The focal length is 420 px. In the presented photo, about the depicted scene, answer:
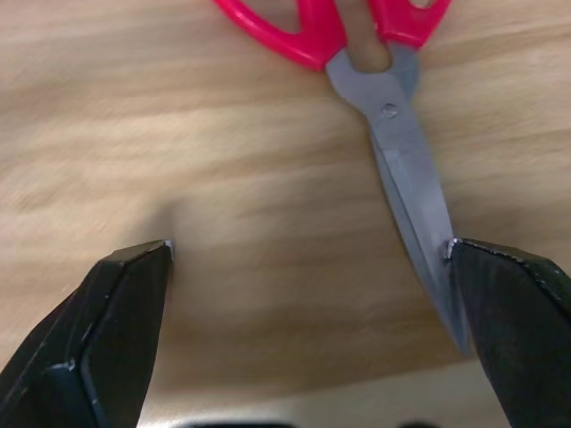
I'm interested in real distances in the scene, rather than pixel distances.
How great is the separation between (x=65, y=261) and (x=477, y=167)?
111 millimetres

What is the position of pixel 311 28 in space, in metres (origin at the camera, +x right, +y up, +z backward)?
(0.007, 0.052, -0.117)

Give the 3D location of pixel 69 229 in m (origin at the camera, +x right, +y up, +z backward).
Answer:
(-0.057, -0.004, -0.108)

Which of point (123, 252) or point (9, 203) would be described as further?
point (9, 203)

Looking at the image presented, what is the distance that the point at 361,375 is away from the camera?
0.327ft

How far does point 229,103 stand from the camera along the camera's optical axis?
118mm

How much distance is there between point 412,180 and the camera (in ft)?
0.348

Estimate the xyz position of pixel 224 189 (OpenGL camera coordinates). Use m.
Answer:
(-0.016, 0.007, -0.112)

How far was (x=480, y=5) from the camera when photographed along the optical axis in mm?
127

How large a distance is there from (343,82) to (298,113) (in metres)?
0.015

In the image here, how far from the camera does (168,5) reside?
0.407ft

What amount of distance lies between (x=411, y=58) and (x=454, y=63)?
15mm

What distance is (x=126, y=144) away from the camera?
114 millimetres

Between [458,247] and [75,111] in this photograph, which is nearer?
[458,247]

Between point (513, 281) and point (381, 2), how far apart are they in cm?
8.5

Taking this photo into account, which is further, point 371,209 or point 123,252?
point 371,209

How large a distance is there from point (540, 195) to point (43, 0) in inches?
6.04

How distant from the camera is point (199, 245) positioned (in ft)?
0.354

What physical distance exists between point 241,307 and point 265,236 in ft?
0.062

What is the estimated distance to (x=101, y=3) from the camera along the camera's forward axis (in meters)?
0.124

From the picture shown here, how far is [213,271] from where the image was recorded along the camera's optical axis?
4.17 inches
